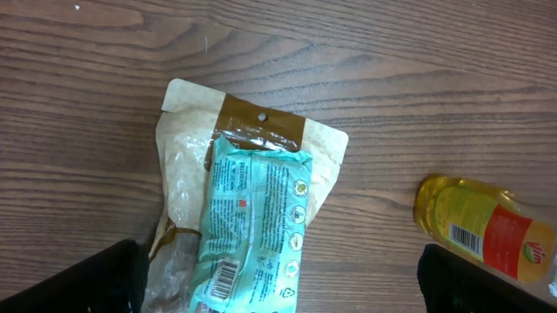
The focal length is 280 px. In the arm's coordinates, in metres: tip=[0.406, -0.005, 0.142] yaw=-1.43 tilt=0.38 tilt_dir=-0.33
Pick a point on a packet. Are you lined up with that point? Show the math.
Packet: pixel (253, 218)
Where the gripper would land: (251, 186)
Offset right in the image ≈ 0.001 m
Offset up in the image ≈ -0.023 m
Image right, in the arm's axes = (cos(yaw), sin(yaw)) = (cos(-1.43), sin(-1.43)) = (0.140, -0.990)
Image up, in the arm's axes = (-sin(yaw), cos(yaw)) = (0.990, 0.140)
Move = offset right · image right + offset up · image up = 0.001 · (0.140, -0.990) + (-0.023) · (0.990, 0.140) = (-0.023, -0.004) m
Target = tip + move = (0.406, -0.005) + (-0.023, -0.004) = (0.383, -0.009) m
Distance to move = √((-0.023)² + (-0.004)²) = 0.023 m
Lined up (within 0.02 m)? 0.023 ≥ 0.02, so no
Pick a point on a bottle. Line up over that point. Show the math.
Bottle: pixel (483, 229)
Where the gripper would land: (251, 186)
Offset right in the image ≈ 0.174 m
Offset up in the image ≈ -0.035 m
Image right, in the arm's axes = (cos(yaw), sin(yaw)) = (cos(-1.43), sin(-1.43)) = (0.140, -0.990)
Image up, in the arm's axes = (-sin(yaw), cos(yaw)) = (0.990, 0.140)
Move = offset right · image right + offset up · image up = 0.174 · (0.140, -0.990) + (-0.035) · (0.990, 0.140) = (-0.010, -0.177) m
Target = tip + move = (0.406, -0.005) + (-0.010, -0.177) = (0.396, -0.182) m
Distance to move = √((-0.010)² + (-0.177)²) = 0.177 m
Lined up to begin with (within 0.02 m)? 0.177 ≥ 0.02, so no
